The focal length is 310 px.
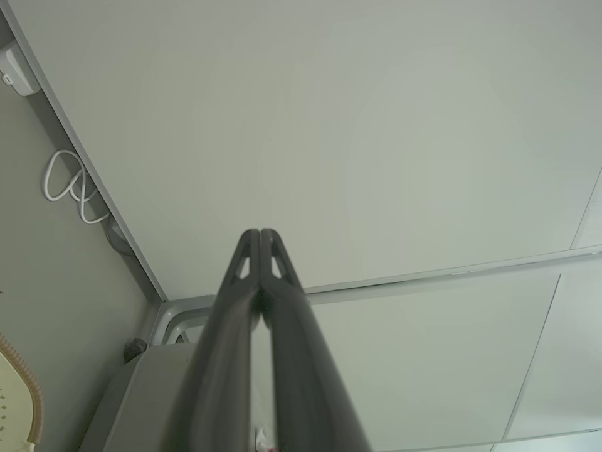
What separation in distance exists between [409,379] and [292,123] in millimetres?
1061

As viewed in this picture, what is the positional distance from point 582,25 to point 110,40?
2.958 ft

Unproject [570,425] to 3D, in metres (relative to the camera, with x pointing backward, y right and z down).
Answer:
(-1.452, 1.217, 0.901)

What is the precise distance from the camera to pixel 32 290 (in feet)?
1.772

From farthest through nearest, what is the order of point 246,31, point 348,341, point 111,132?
point 348,341, point 111,132, point 246,31

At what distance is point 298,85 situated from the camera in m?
0.612

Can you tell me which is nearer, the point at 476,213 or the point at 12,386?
the point at 12,386

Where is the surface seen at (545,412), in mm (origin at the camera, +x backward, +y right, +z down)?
(-1366, 1035, 788)

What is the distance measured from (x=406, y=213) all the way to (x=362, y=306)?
0.341m

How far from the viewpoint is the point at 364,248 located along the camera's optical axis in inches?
33.81

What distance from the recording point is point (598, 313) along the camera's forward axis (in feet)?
3.340

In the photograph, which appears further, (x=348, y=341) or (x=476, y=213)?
(x=348, y=341)

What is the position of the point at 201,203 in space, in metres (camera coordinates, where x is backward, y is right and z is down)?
(-0.744, -0.248, -0.056)

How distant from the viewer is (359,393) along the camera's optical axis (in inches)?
48.91

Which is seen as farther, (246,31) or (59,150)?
(59,150)

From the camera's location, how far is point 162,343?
0.883 metres

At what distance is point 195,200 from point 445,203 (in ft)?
2.040

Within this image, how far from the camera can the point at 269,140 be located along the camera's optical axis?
0.670 metres

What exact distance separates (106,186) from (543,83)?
99.0 centimetres

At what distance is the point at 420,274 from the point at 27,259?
963 millimetres

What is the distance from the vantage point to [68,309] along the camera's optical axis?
621mm

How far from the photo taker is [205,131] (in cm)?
64.6

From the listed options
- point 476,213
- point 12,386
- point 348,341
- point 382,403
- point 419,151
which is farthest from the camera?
point 382,403
